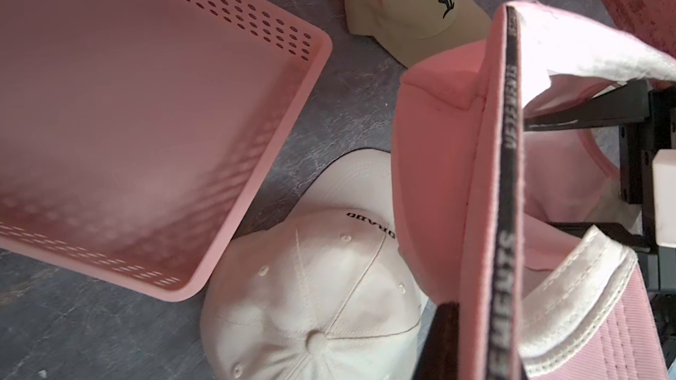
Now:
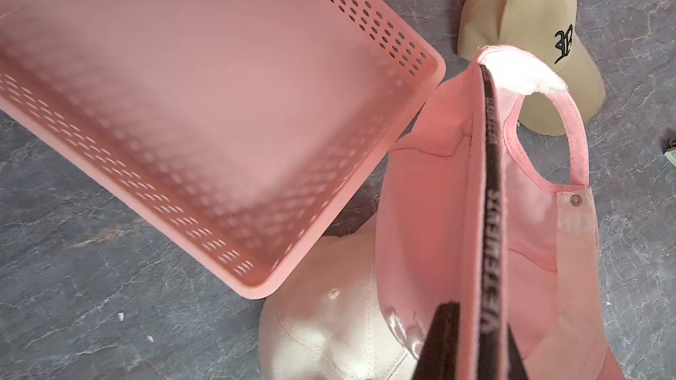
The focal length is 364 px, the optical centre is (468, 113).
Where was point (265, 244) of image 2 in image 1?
[190, 258]
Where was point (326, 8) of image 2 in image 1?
[195, 15]
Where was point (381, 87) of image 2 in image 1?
[278, 79]
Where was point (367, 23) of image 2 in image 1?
[244, 20]
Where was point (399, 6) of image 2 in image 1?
out of view
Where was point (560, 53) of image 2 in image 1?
[446, 6]
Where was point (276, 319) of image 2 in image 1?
[212, 314]
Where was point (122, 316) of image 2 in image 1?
[44, 373]
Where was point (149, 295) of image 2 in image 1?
[70, 344]
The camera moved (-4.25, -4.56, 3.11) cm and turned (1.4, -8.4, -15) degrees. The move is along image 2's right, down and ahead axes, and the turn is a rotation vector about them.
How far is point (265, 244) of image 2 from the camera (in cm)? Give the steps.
Same point in image 1: (190, 258)
Lens distortion: small, but non-square pixels can throw off triangulation
Depth by eye ≈ 34.7 cm
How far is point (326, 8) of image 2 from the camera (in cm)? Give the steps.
Same point in image 1: (195, 15)
Lens distortion: small, but non-square pixels can throw off triangulation
Depth by eye ≈ 41.6 cm
